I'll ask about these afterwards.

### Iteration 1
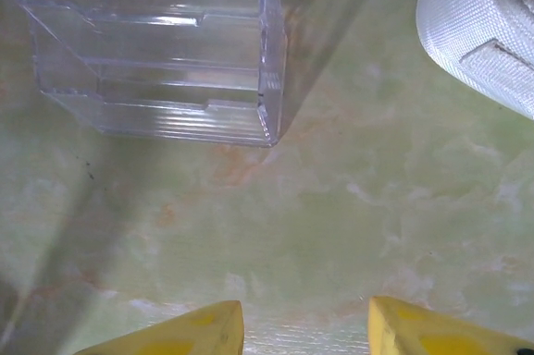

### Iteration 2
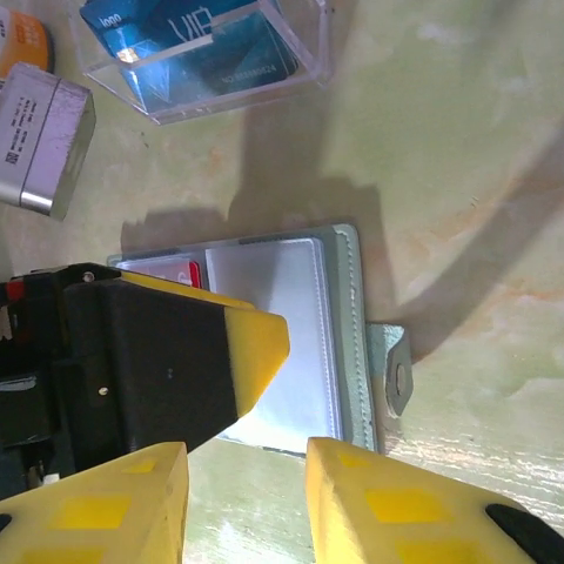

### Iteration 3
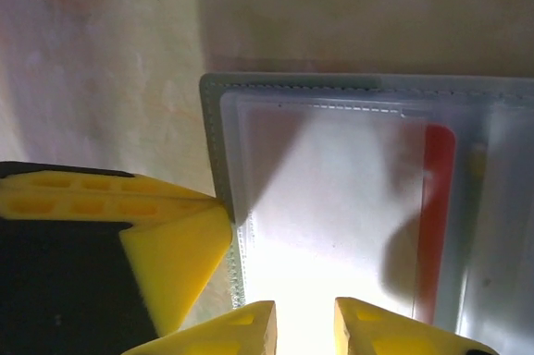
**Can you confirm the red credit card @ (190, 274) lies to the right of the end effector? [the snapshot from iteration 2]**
No

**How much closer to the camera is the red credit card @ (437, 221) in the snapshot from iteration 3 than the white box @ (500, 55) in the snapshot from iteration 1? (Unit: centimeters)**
4.9 cm

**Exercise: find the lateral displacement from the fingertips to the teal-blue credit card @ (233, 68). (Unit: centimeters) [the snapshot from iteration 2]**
0.4 cm to the left

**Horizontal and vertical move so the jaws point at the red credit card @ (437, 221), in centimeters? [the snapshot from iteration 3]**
2.9 cm to the right, 3.0 cm up

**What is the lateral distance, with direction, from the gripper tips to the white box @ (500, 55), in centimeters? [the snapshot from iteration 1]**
7.0 cm to the right

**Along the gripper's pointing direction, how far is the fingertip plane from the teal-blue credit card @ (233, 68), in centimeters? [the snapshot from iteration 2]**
Around 14.5 cm

